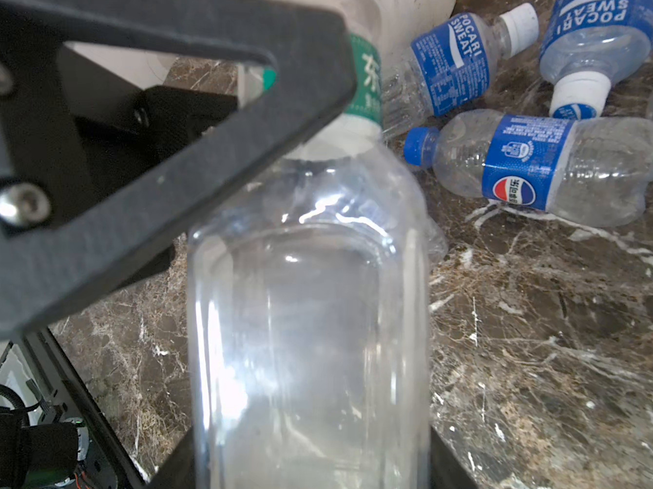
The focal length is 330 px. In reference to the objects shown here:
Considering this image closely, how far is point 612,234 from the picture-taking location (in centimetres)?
23.3

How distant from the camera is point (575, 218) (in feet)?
0.715

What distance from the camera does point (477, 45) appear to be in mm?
255

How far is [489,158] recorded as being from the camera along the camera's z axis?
0.230 metres

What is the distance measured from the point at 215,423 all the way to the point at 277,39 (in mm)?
72

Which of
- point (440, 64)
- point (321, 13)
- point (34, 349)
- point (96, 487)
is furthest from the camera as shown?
point (34, 349)

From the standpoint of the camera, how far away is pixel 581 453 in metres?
0.209

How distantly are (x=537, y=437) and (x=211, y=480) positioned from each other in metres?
0.234

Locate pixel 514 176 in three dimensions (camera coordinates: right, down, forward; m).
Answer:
(0.124, -0.042, 0.224)

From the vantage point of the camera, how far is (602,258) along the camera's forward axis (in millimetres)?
232

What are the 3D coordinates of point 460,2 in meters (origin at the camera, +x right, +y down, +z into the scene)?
(0.138, -0.234, 0.346)

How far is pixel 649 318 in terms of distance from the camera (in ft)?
0.700

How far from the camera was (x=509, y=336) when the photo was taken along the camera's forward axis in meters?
0.242

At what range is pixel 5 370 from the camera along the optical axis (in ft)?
1.769

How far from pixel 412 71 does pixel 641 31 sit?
5.50 inches

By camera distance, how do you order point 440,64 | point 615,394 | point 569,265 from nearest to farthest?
1. point 615,394
2. point 569,265
3. point 440,64

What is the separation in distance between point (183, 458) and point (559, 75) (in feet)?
1.028

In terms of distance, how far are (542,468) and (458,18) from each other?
0.307 meters

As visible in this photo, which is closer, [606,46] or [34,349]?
[606,46]

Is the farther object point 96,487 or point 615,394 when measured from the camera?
point 96,487

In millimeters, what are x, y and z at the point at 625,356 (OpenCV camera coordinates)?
(187, 66, 213)

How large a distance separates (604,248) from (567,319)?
0.053 metres

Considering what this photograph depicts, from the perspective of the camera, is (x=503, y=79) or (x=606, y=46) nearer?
(x=606, y=46)
